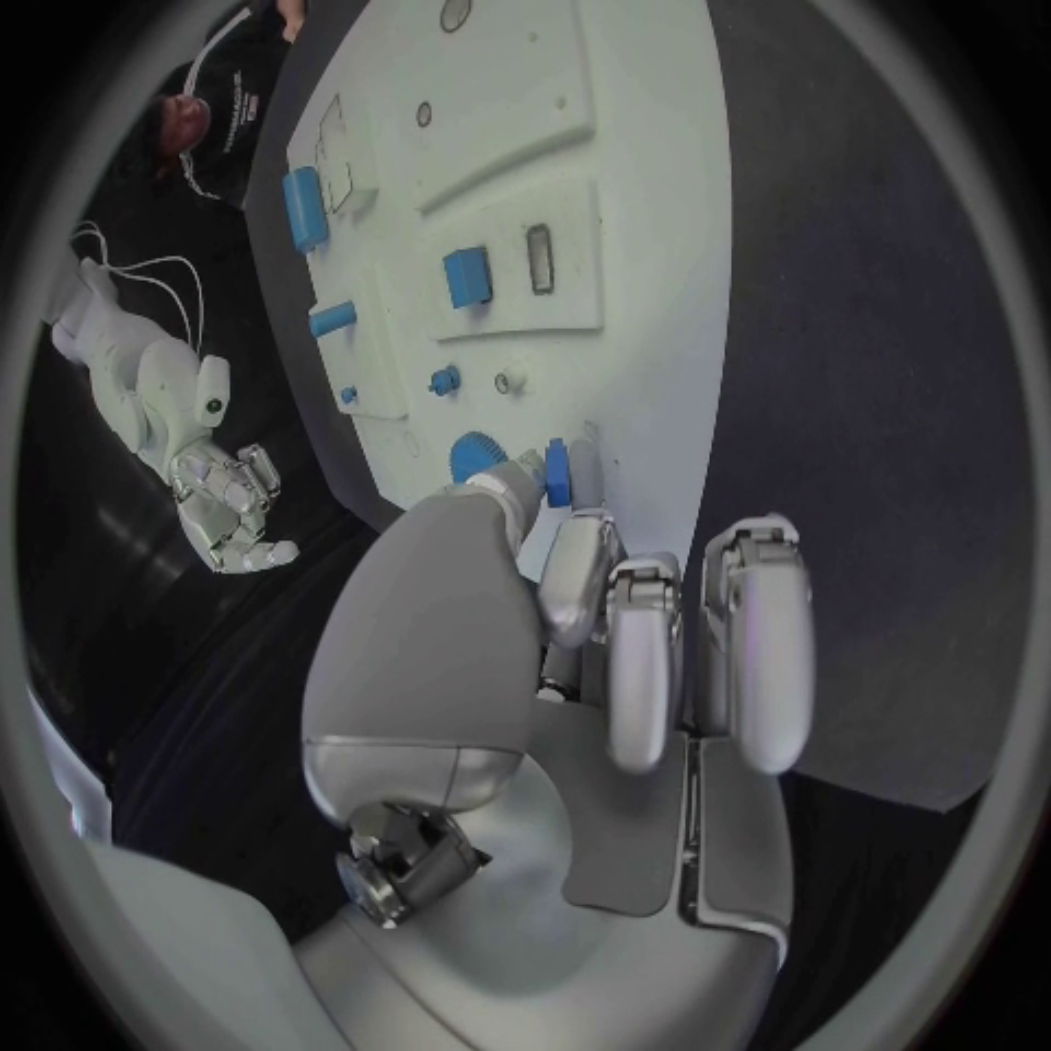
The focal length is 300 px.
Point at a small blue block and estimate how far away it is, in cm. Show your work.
Pixel: (465, 272)
Opposite edges: (463, 249), (473, 303)
Apparent span = sqrt((473 - 463)^2 + (303 - 249)^2) = 55 px
Real span: about 2.3 cm
Distance = focal length * real span / apparent span = 300 * 2.3 / 55 = 12.5 cm
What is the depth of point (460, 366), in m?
0.185
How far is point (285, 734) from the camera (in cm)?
47.5
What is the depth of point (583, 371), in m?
0.140
